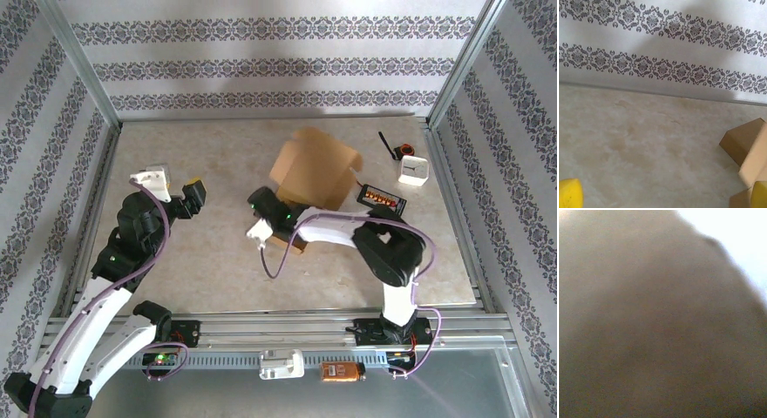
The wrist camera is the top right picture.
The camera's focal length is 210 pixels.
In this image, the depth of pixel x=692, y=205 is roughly 40 centimetres.
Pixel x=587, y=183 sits 38 centimetres from the camera.
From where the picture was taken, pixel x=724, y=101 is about 74 centimetres away.
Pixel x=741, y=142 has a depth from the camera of 50 centimetres.
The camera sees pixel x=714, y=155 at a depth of 52 centimetres.
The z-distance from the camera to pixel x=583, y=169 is 40 centimetres.
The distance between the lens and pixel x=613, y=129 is 50 centimetres.
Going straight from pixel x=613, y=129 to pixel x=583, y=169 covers 12 centimetres.
